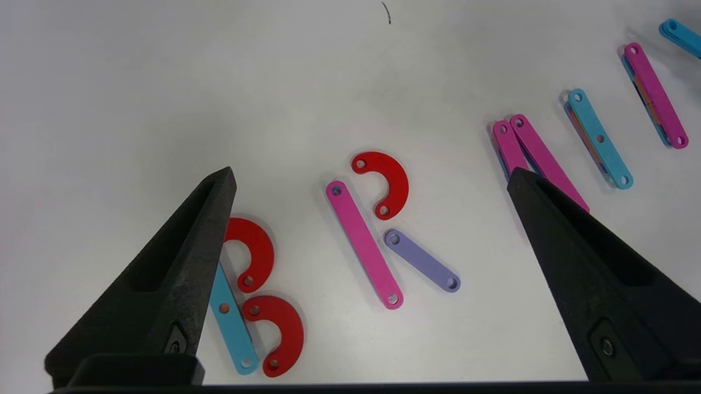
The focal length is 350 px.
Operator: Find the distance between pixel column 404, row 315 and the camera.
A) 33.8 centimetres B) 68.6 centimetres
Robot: A
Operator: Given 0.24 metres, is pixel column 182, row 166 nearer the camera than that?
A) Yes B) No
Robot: B
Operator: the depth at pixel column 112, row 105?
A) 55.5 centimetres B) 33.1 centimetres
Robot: B
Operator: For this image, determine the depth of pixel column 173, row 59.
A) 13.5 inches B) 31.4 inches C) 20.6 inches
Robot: A
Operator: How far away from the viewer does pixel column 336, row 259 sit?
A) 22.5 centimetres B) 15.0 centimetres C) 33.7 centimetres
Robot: C
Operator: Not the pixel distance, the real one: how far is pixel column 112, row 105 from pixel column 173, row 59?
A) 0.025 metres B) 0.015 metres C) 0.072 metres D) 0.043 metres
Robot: C
